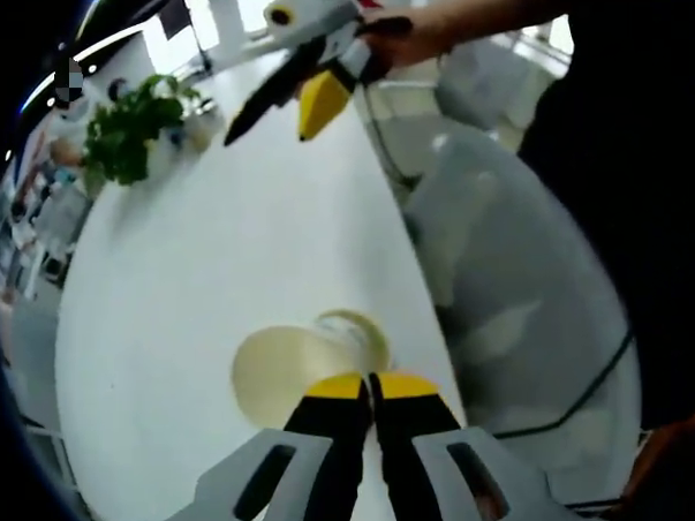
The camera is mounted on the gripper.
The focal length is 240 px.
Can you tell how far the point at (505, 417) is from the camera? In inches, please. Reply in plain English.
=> The z-distance from the camera to the point at (505, 417) is 7.1 inches.
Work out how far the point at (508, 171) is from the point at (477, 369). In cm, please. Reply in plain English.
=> Measured in 3D, the distance from the point at (508, 171) to the point at (477, 369) is 22.6 centimetres.
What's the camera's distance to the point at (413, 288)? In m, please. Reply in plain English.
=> The point at (413, 288) sits 0.290 metres from the camera.
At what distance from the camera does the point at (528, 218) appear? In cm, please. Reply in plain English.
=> In this image, the depth of the point at (528, 218) is roughly 18.5 centimetres.
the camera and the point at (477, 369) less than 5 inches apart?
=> Nope
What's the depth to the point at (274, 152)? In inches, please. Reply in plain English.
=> Seen from the camera, the point at (274, 152) lies at a depth of 18.4 inches.
